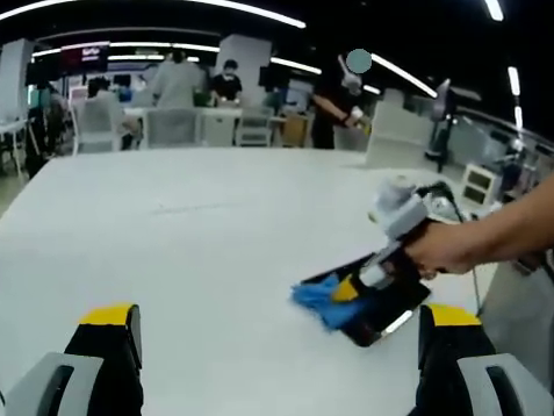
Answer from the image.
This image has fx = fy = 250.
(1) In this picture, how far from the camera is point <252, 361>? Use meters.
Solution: 0.253
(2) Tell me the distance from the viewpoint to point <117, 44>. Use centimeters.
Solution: 406.2
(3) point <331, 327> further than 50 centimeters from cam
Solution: No
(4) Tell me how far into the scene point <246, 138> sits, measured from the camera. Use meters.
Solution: 3.211
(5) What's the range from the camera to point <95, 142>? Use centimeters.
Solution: 162.5
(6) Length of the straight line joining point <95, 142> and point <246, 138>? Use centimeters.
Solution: 199.0
